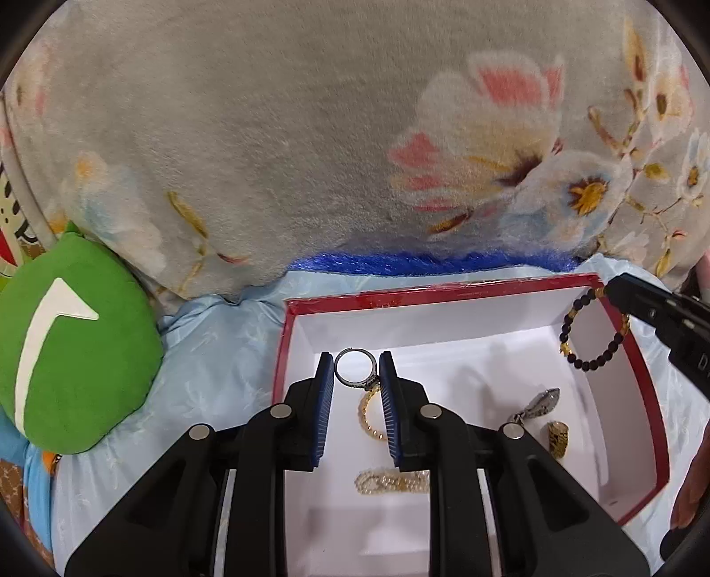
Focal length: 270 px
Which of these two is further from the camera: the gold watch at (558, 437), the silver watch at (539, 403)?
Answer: The silver watch.
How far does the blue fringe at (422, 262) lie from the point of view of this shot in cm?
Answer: Around 33.2cm.
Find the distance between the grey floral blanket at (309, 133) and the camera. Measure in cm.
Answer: Around 20.4cm.
